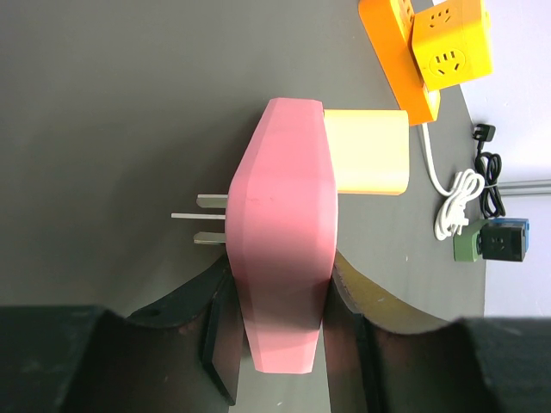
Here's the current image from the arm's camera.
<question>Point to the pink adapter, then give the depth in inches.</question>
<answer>(284,232), 3.7 inches</answer>
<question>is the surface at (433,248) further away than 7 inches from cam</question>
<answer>Yes.</answer>
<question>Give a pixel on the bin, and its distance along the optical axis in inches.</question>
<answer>No bin in view.</answer>
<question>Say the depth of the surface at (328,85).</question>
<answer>10.5 inches.</answer>
